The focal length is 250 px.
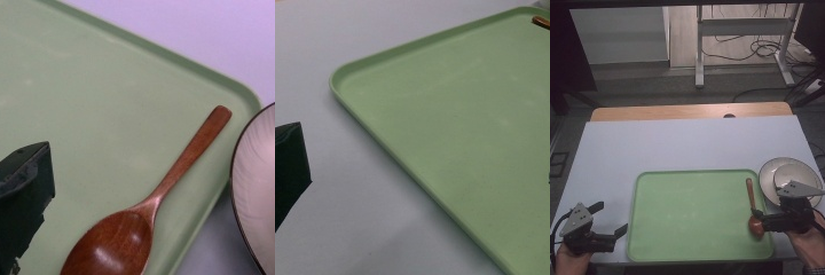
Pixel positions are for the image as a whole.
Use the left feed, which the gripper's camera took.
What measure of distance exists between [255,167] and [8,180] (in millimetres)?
166

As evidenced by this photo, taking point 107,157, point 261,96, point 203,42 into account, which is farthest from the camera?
point 203,42

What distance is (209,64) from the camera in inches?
10.22

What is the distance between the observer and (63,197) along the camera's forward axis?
183 mm

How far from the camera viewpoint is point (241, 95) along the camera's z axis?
22.7cm

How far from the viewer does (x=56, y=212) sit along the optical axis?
0.177 metres

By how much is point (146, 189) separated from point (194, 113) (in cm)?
8.3

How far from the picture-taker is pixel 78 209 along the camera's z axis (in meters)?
0.178

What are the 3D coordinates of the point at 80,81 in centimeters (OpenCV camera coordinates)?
(-5.5, -5.5, 24.6)

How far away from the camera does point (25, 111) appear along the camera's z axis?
22.8 cm

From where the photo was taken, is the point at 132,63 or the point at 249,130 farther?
the point at 132,63

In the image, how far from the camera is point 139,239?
0.503ft

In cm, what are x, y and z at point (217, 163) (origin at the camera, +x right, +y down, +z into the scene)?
(6.2, 2.0, 19.3)

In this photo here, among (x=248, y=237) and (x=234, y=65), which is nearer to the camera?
(x=248, y=237)

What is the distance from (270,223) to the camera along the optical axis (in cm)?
16.1

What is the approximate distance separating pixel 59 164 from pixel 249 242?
143 millimetres

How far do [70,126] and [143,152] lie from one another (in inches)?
2.71

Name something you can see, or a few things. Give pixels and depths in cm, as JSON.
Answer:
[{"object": "plate", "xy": [264, 172], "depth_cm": 18.1}, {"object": "spoon", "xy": [189, 155], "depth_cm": 19.2}]
